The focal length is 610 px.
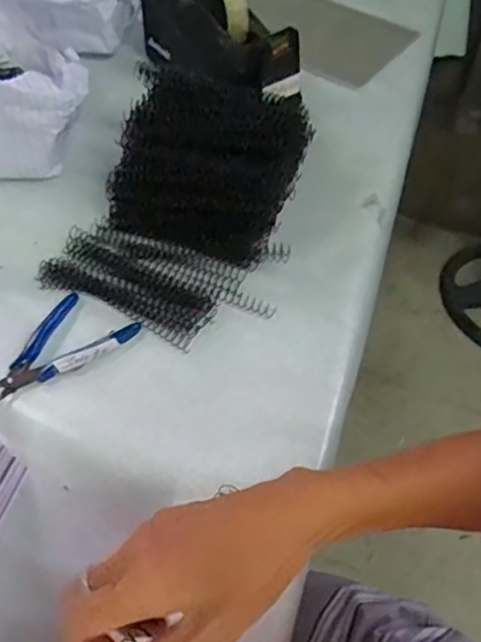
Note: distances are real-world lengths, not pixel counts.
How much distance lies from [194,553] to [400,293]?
4.709 ft

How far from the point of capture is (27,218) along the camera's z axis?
59.8cm

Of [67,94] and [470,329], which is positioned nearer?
[67,94]

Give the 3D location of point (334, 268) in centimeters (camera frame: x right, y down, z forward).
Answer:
(8.8, -4.7, 57.3)

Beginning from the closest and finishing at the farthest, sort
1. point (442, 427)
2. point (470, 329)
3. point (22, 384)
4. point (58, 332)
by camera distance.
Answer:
point (22, 384), point (58, 332), point (442, 427), point (470, 329)

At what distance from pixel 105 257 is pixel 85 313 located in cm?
6.3

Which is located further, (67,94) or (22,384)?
(67,94)

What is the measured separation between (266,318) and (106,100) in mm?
397

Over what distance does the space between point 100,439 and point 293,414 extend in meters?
0.15

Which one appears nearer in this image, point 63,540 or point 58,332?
point 63,540

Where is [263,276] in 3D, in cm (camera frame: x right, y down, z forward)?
(2.1, -3.9, 55.6)

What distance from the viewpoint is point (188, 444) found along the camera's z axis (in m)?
0.45

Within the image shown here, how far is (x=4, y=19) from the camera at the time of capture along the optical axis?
0.72 metres

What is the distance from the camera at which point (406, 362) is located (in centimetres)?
142.3

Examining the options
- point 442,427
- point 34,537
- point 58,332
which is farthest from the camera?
point 442,427

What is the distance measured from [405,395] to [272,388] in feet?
3.15

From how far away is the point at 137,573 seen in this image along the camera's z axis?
270mm

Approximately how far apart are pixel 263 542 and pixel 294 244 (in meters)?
0.33

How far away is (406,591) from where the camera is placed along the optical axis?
118.0 cm

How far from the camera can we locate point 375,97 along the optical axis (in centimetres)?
72.5

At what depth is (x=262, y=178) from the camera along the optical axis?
0.56m

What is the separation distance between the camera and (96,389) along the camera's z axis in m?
0.47

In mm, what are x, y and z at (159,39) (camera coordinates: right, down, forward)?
(-97, -334, 756)
